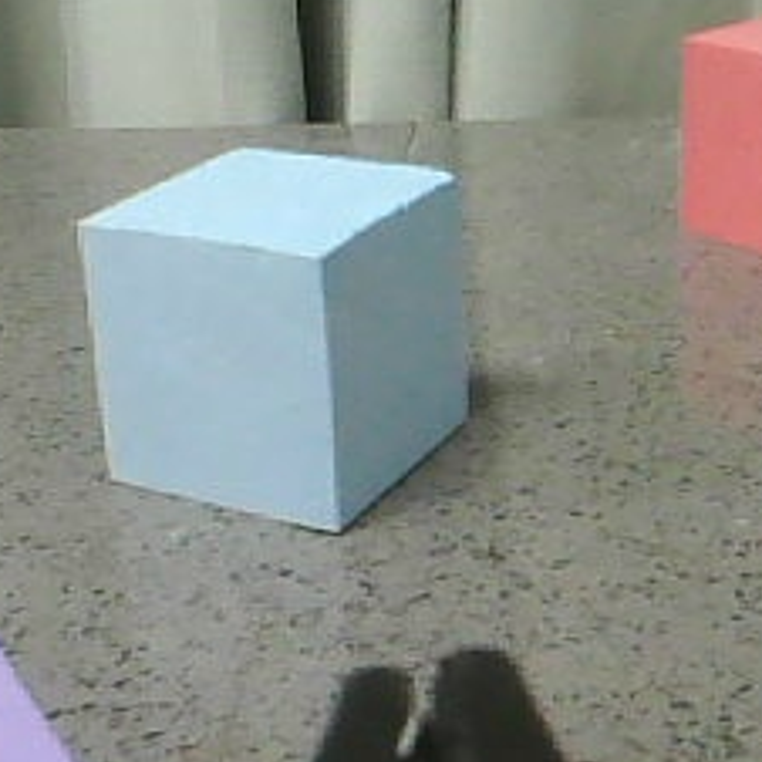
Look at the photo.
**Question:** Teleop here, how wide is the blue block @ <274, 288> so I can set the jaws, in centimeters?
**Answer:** About 8.2 centimeters.

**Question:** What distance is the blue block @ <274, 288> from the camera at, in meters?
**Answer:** About 0.329 meters.

